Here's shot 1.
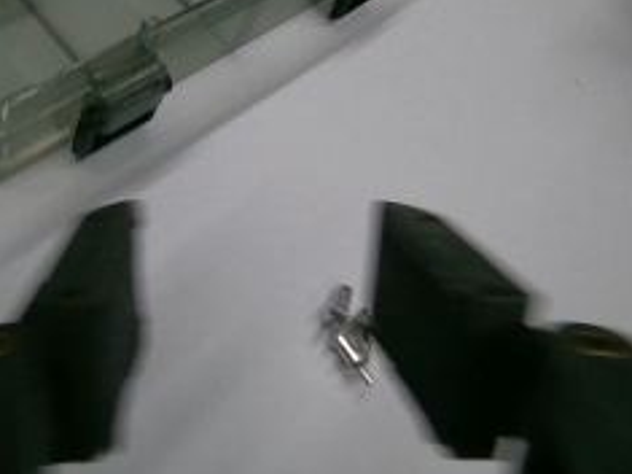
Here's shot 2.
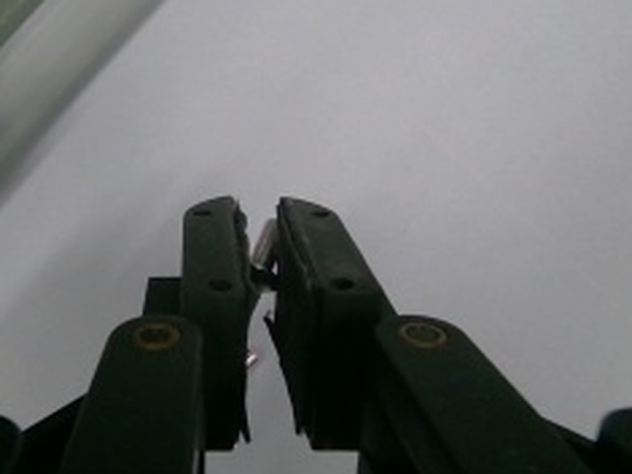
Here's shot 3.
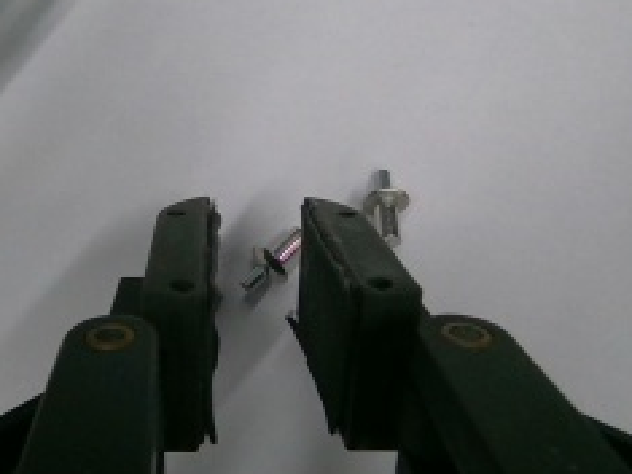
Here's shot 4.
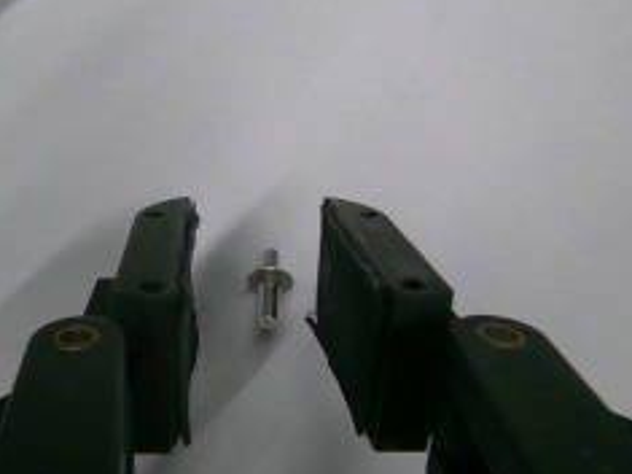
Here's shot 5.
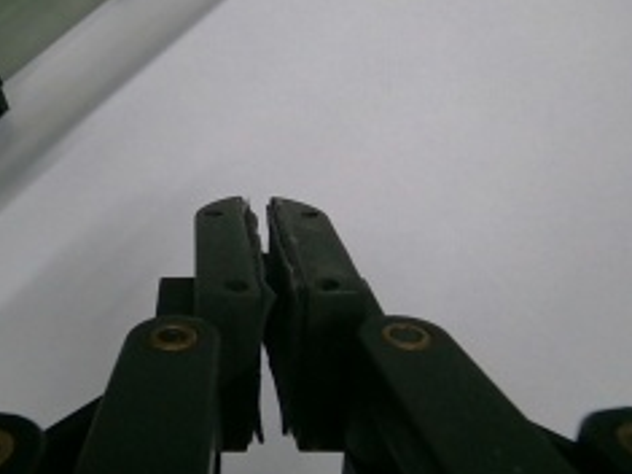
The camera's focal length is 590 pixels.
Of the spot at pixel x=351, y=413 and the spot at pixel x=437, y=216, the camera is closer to the spot at pixel x=351, y=413.
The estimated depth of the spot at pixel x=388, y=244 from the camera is 0.167 m.
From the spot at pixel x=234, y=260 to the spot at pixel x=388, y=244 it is 0.085 m.
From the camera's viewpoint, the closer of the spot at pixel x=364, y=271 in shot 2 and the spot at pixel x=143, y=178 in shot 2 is the spot at pixel x=364, y=271 in shot 2.
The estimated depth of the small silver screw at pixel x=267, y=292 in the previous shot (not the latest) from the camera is 0.116 m.
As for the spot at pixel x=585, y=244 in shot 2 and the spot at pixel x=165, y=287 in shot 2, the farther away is the spot at pixel x=585, y=244 in shot 2.
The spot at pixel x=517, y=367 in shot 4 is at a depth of 0.071 m.
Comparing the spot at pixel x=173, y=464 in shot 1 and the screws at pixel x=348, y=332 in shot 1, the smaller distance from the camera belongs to the spot at pixel x=173, y=464 in shot 1.
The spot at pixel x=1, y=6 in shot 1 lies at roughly 0.173 m from the camera.
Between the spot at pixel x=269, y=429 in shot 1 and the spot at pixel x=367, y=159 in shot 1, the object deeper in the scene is the spot at pixel x=367, y=159 in shot 1.
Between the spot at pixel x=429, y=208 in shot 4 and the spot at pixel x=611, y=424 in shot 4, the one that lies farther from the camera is the spot at pixel x=429, y=208 in shot 4.
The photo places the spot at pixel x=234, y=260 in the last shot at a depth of 0.088 m.
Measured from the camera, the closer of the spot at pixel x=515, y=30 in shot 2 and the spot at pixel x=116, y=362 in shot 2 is the spot at pixel x=116, y=362 in shot 2.
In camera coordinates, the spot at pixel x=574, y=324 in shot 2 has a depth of 0.165 m.
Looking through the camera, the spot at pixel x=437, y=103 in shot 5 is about 0.182 m away.
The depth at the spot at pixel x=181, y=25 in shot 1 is 0.154 m.
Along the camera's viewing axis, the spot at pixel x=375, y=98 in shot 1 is 0.230 m out.
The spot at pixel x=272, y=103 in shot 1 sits 0.207 m from the camera.
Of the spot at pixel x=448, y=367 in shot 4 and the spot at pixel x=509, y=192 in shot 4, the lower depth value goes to the spot at pixel x=448, y=367 in shot 4.
